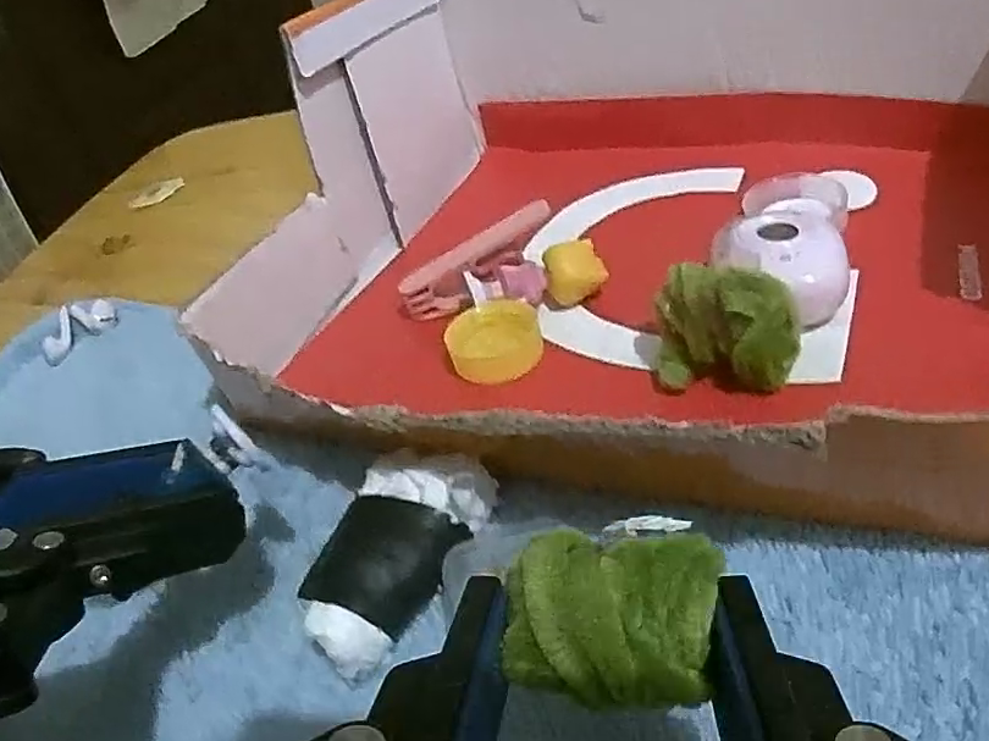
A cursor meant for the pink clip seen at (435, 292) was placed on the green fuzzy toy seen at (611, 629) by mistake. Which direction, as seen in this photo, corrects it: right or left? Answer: Left.
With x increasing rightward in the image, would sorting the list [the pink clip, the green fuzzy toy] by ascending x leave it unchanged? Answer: Yes.
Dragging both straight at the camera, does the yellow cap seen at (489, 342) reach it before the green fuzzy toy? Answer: No.
